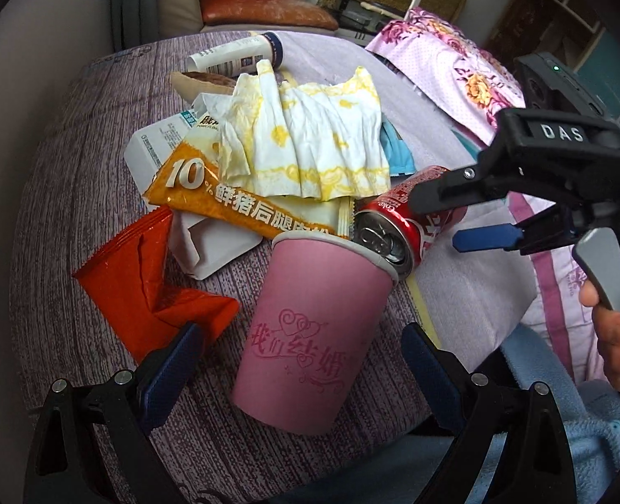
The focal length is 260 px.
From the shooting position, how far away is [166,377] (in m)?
0.07

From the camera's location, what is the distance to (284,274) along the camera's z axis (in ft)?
0.35

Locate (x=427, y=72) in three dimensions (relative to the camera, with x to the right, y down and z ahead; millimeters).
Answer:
(355, -531, 560)

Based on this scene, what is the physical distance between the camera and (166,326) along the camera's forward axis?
0.10m

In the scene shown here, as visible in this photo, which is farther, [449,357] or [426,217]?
[426,217]

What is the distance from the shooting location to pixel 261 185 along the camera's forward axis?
0.14 m

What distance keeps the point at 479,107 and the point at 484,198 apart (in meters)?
0.62

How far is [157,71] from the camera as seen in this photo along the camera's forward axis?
0.23m

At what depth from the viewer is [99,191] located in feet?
0.51

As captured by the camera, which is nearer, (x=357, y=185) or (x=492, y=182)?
(x=492, y=182)

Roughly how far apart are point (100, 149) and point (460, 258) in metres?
0.36

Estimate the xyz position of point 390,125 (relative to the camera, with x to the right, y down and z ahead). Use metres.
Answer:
(0.079, -0.123, 0.218)

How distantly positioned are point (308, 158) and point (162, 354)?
0.437 ft

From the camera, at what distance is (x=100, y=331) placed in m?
0.12

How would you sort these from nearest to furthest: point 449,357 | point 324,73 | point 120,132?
point 449,357 → point 120,132 → point 324,73

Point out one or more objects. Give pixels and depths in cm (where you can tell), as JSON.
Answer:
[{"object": "dark cap", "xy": [274, 50], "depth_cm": 23.5}, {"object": "round table", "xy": [75, 202]}, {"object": "flattened white carton", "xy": [150, 148], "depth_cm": 15.2}, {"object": "pink floral bedspread", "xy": [445, 77], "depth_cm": 52.7}, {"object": "folded red-orange foil wrapper", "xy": [141, 285], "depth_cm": 10.2}]

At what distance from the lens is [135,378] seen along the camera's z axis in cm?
6.3

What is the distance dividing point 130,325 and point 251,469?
109 millimetres
